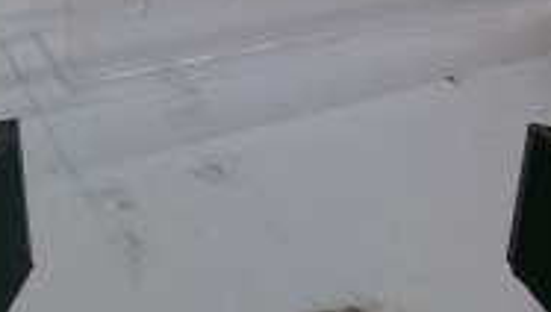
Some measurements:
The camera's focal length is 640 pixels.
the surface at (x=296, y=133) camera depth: 242 mm
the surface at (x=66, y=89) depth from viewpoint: 254 mm
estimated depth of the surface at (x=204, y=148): 230 mm
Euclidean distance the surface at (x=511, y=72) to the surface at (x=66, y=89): 198 mm
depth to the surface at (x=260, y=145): 234 mm
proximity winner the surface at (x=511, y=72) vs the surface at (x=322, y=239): the surface at (x=322, y=239)
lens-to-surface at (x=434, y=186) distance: 224 mm
